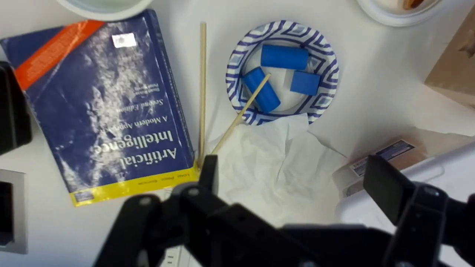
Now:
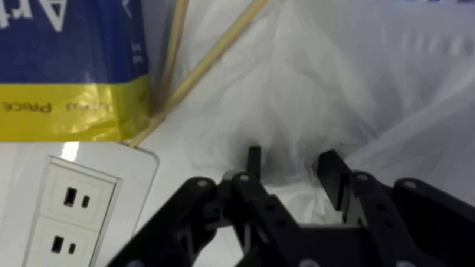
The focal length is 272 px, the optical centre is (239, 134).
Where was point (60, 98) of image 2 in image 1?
[176, 174]
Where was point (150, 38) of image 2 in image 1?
[192, 144]
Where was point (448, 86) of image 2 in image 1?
[303, 138]
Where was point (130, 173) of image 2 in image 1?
hidden
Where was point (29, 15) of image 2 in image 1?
[166, 156]
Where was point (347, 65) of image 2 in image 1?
[263, 138]
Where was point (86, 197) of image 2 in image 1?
hidden
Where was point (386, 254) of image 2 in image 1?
on the gripper
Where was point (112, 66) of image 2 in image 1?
[188, 163]
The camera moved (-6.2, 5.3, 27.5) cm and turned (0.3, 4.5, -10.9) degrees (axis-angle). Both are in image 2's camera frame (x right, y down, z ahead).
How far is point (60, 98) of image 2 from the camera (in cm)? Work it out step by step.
Same point in image 1: (176, 174)
Lens distortion: small
Without the rotation = (176, 174) rotated by (-0.3, -4.5, 10.9) degrees = (146, 161)
Disparity in x = 146 − 60 = 86 px
Pixels from centre = 146 − 239 = -93 px
Depth = (focal length × move right − pixels from centre × move ahead) ÷ disparity = (272 × (-6.2) − (-93) × 27.5) ÷ 86 = (-1686.4 − (-2557.5)) ÷ 86 = 871.1 ÷ 86 = 10.1 cm
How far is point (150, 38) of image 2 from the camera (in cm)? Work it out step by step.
Same point in image 1: (192, 144)
Lens distortion: small
Without the rotation = (192, 144) rotated by (-0.3, -4.5, 10.9) degrees = (169, 134)
Disparity in y = 134 − 38 = 96 px
Pixels from centre = 134 − 134 = 0 px
Depth = (focal length × move down − pixels from centre × move ahead) ÷ disparity = (272 × 5.3 − 0 × 27.5) ÷ 96 = (1441.6 − 0) ÷ 96 = 1441.6 ÷ 96 = 15.0 cm
